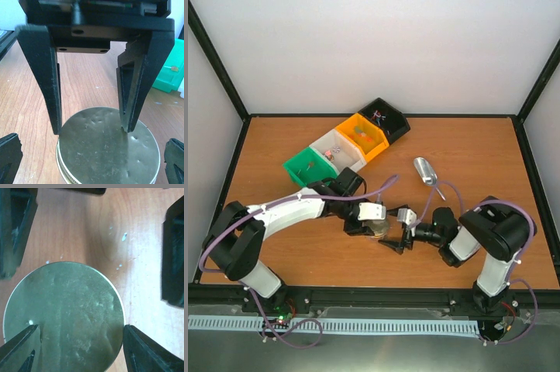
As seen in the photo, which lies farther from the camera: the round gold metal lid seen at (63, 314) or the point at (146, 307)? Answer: The point at (146, 307).
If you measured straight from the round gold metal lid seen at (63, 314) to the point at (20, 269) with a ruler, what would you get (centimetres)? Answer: ~10.3cm.
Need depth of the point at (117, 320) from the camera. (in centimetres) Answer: ~9.3cm.
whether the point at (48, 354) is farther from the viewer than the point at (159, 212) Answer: No.
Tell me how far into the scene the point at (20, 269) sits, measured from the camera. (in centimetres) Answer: ~16.7cm.
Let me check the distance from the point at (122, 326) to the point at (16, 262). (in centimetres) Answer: ~7.4cm.
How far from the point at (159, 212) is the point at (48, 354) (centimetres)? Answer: ~19.5cm.
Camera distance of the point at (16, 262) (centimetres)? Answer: ~8.4cm.
